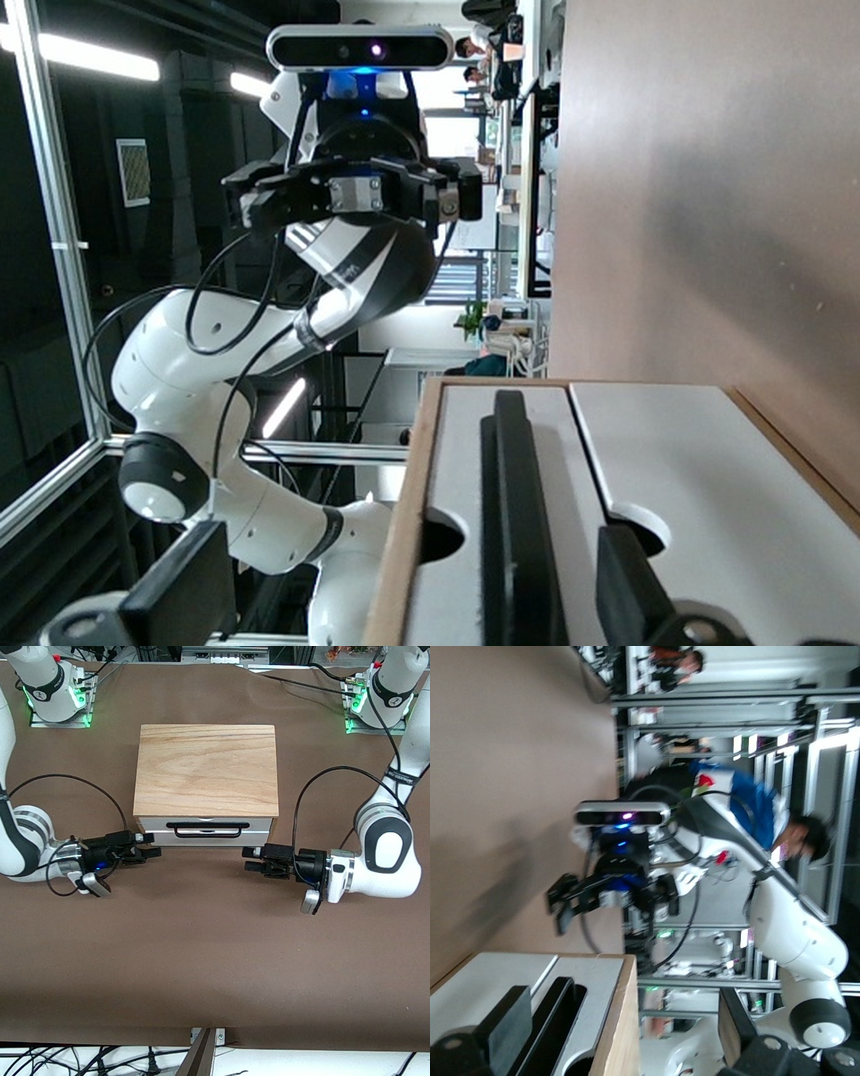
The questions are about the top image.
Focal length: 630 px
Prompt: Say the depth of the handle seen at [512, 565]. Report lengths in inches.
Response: 7.3

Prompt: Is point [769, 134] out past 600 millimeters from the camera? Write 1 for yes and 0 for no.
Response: 0

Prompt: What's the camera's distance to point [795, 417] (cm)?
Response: 32.7

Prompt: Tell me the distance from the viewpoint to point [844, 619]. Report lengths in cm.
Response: 20.4

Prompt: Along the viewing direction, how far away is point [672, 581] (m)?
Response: 0.224

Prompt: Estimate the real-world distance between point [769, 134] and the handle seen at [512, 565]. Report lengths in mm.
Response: 312

